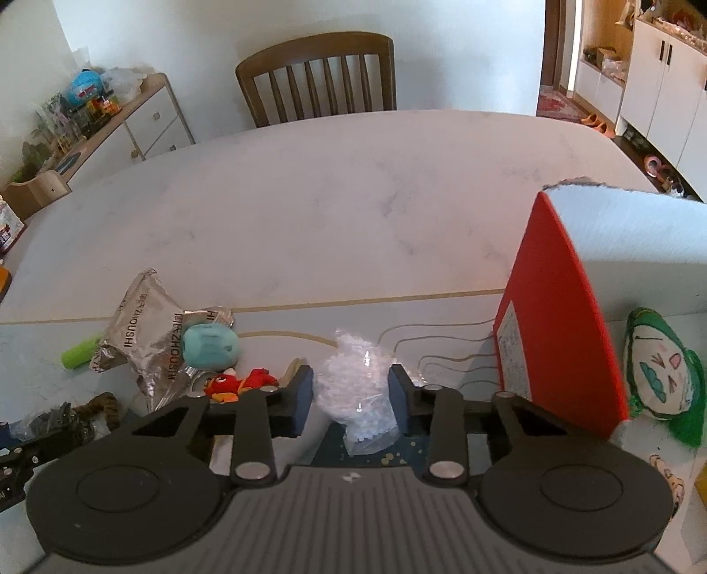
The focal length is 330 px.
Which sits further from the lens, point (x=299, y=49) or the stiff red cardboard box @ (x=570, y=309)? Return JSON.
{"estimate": "point (x=299, y=49)"}
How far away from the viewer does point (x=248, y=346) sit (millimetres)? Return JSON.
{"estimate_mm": 216}
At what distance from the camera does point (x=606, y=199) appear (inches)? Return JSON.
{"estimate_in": 4.3}
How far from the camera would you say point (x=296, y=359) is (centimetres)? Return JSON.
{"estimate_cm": 20.4}
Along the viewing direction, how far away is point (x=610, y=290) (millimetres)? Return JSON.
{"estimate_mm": 154}
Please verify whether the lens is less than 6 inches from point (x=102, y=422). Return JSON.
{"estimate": false}
